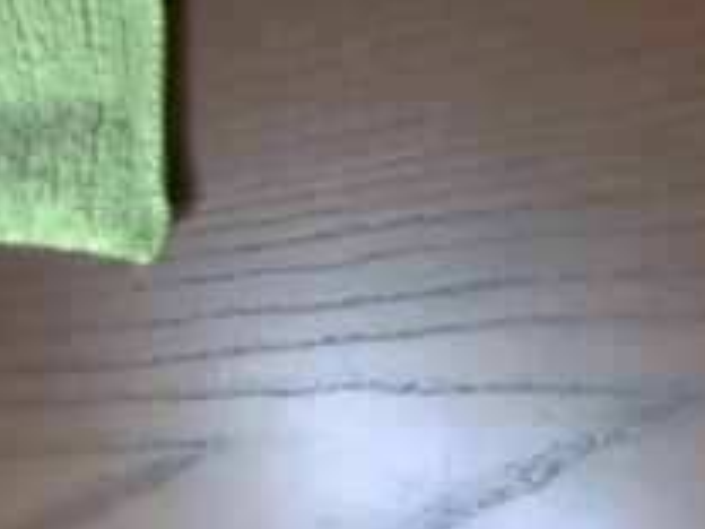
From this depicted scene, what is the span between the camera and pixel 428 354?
9.38 inches

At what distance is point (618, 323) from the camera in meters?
0.225

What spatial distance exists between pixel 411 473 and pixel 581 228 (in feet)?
0.221

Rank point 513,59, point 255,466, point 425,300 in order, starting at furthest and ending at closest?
point 255,466
point 425,300
point 513,59

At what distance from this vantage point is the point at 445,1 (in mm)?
215

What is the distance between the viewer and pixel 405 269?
0.234 meters

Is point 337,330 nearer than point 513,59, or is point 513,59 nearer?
point 513,59

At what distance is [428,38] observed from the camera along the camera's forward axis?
0.218 metres

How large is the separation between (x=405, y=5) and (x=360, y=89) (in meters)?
0.020

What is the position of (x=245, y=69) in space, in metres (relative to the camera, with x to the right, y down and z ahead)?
(-0.022, -0.041, 0.229)

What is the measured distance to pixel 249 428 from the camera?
0.835 feet

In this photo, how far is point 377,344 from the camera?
9.47 inches

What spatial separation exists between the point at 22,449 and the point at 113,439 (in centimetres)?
2.5

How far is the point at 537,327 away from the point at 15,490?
13.5 centimetres

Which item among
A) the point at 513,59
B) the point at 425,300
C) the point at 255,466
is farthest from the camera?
the point at 255,466

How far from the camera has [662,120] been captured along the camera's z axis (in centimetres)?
21.1

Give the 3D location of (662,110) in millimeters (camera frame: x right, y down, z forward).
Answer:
(61, -30, 210)

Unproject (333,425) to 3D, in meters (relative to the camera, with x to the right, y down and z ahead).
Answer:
(-0.003, 0.035, 0.249)

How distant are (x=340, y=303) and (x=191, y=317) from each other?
0.114 ft

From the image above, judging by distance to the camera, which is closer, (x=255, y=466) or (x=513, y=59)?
(x=513, y=59)

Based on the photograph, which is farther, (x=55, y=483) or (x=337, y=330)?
(x=55, y=483)

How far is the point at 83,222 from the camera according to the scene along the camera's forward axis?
0.245 metres
